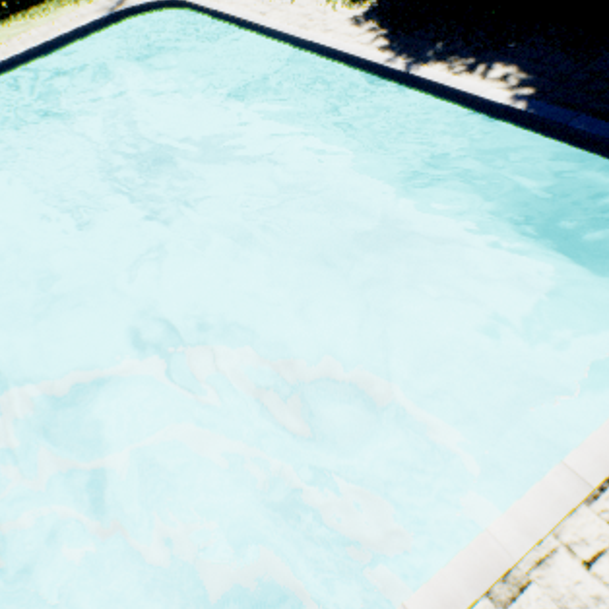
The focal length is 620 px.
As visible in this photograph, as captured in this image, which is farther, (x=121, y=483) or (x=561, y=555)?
(x=121, y=483)

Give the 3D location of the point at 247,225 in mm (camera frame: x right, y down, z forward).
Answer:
(-1211, -1702, 12937)

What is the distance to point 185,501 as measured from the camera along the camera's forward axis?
7555 millimetres

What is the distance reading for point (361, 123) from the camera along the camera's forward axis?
1344 centimetres

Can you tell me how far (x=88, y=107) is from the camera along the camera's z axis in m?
20.8

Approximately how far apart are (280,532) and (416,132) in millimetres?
7860

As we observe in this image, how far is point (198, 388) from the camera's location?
993 cm

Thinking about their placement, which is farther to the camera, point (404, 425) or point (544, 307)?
point (544, 307)

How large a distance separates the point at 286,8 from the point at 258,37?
1036 millimetres

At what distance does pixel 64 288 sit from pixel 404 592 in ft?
31.7

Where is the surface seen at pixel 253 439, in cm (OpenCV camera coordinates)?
(-68, 167, 849)

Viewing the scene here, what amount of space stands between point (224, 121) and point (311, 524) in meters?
13.2

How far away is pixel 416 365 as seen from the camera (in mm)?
9008

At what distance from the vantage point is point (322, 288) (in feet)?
35.4

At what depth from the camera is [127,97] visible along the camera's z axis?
69.8ft

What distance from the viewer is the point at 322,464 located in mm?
7979

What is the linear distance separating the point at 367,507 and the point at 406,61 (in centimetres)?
776

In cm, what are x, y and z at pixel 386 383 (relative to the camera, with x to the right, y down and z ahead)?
(113, 101, 895)

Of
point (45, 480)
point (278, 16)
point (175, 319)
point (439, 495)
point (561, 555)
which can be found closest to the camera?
point (561, 555)

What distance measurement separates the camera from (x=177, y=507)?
7532 mm

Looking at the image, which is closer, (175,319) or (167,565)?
(167,565)

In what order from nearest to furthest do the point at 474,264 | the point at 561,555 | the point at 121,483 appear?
the point at 561,555 < the point at 121,483 < the point at 474,264

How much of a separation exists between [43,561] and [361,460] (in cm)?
360
